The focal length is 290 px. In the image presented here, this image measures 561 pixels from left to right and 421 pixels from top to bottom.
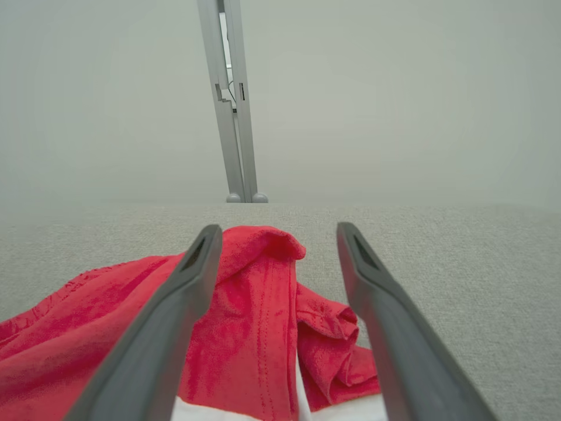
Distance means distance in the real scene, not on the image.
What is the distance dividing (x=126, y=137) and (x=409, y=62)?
2.116 feet

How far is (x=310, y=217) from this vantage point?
37.7cm

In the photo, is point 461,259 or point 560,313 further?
point 461,259

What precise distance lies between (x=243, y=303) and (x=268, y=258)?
0.035 meters

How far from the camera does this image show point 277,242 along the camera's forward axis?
205mm

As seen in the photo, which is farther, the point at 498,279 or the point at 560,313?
the point at 498,279

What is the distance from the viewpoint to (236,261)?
19.2 cm

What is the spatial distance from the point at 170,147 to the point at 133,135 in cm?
9.6

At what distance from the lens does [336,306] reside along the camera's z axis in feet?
0.575

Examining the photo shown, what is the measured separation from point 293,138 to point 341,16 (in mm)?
243

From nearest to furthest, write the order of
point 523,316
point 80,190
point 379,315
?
1. point 379,315
2. point 523,316
3. point 80,190

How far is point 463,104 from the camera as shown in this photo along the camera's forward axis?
1.877 feet

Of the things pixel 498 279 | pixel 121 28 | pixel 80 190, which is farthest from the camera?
pixel 80 190

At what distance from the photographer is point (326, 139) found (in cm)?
63.9

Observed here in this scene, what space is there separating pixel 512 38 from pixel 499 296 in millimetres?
515

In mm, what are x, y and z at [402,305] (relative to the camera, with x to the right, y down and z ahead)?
(31, 24, 74)

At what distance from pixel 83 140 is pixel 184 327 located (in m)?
0.818

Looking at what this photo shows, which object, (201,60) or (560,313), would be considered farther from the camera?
(201,60)

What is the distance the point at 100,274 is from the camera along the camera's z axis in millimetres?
214

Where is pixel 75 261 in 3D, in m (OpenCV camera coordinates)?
(-0.225, 0.057, 0.306)

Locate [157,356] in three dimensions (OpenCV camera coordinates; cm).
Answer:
(-2.7, 3.2, 6.2)

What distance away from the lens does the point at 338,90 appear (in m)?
0.587

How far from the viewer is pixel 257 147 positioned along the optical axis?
66.8 cm
